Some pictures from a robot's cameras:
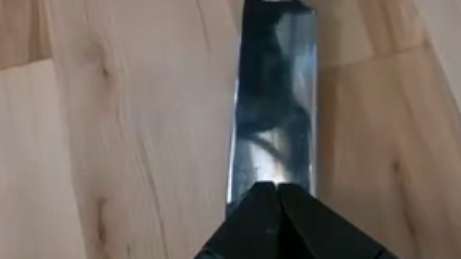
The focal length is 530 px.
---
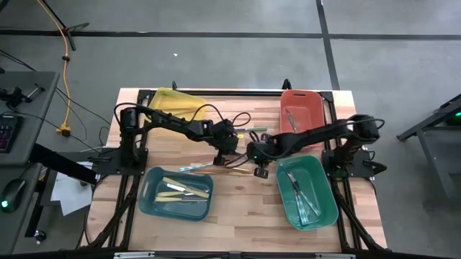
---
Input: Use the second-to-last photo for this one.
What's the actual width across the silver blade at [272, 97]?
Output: 1.6 centimeters
